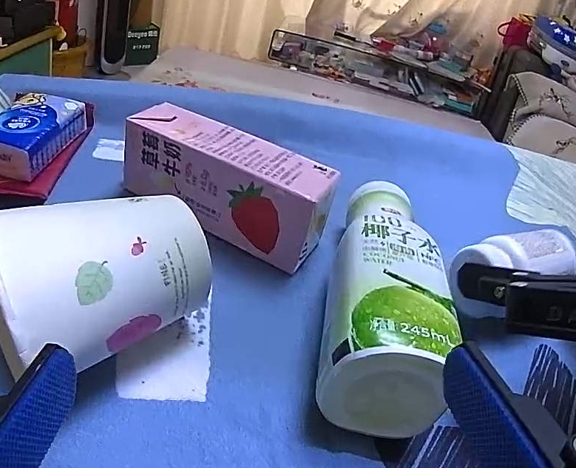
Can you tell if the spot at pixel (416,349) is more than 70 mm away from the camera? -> yes
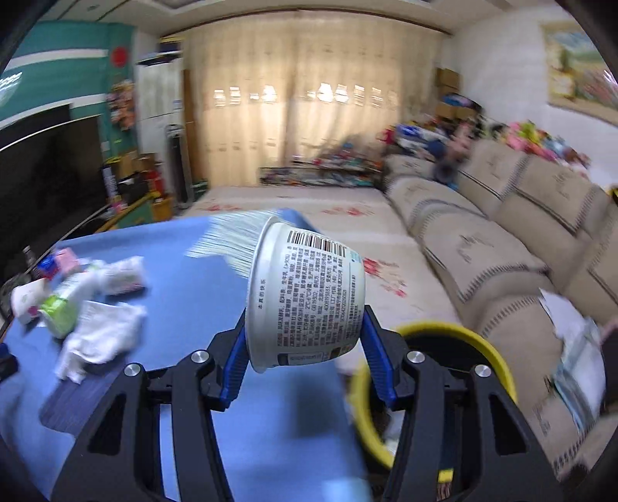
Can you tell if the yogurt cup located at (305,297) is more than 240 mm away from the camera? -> no
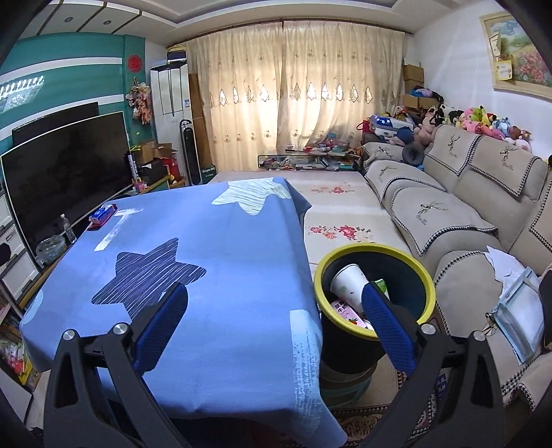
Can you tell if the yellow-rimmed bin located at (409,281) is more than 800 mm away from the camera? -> no
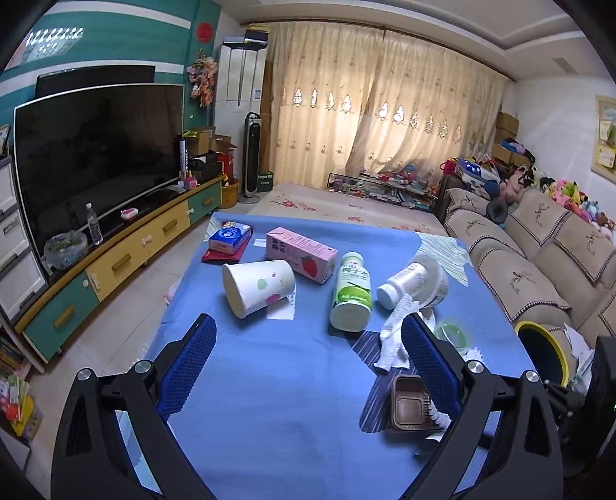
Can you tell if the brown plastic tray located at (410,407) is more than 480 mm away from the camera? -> no
